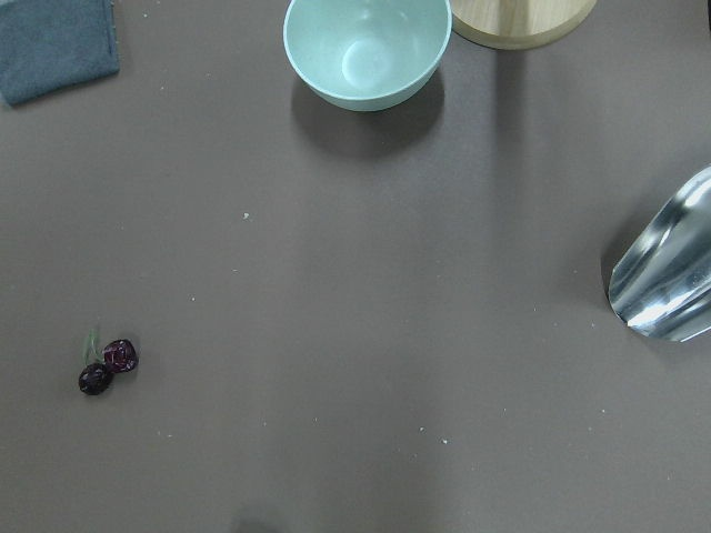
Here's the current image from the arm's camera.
**Question:** Which one is more distant from the lens: the surface at 46,358 or the surface at 428,489?
**Answer:** the surface at 46,358

**Question:** quick q: the surface at 123,494 under 1000 millimetres from the cam? Return a boolean.
**Answer:** true

**Question:** Give me the depth of the surface at 227,436. Give it in mm. A rough figure will do. Say it as you would aloud.
**Answer:** four hundred eleven millimetres

**Question:** Where along the depth axis is the surface at 491,147, counting from the camera, in mm? A rough figure will do. Say it as you would aloud.
**Answer:** four hundred thirty-four millimetres

**Question:** the depth at the surface at 216,371, in mm? A rough figure will do. Say it as you would aloud.
**Answer:** four hundred twenty-three millimetres

